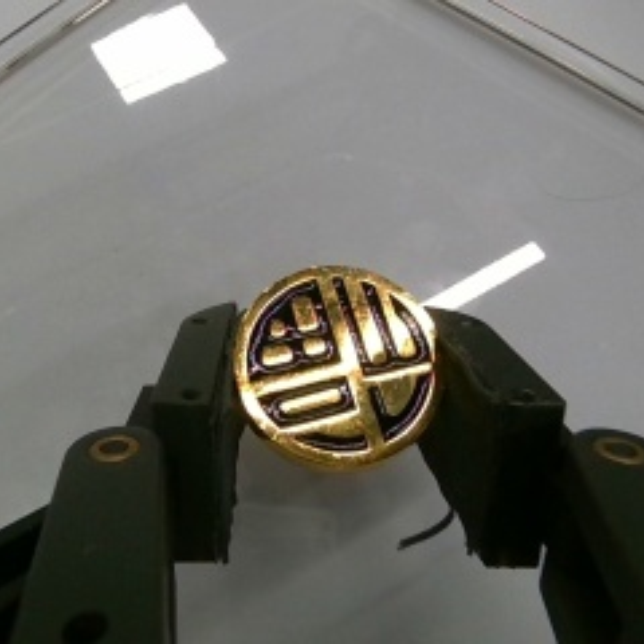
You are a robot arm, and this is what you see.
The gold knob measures 3 cm across.
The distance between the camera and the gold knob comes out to 8 cm.
